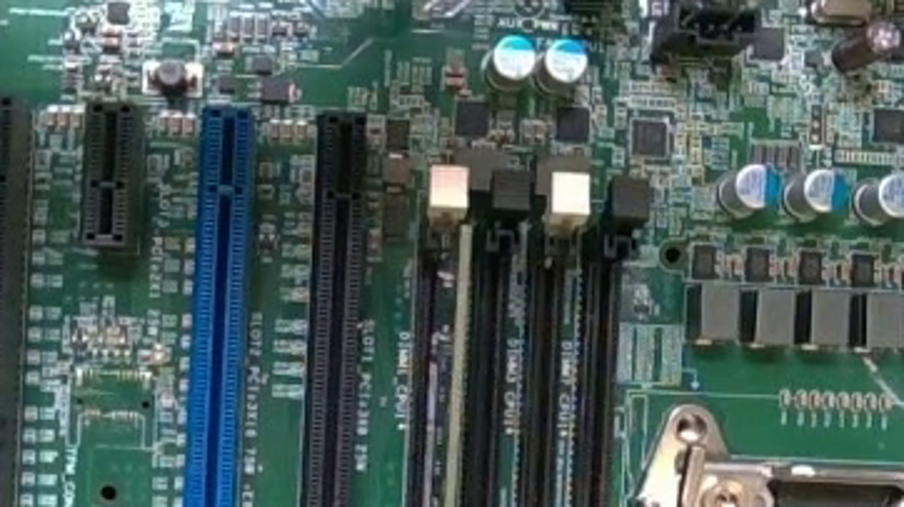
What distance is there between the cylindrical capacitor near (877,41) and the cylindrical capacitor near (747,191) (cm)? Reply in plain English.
Close to 3.5 cm.
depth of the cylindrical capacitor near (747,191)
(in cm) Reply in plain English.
About 17.7 cm from the camera.
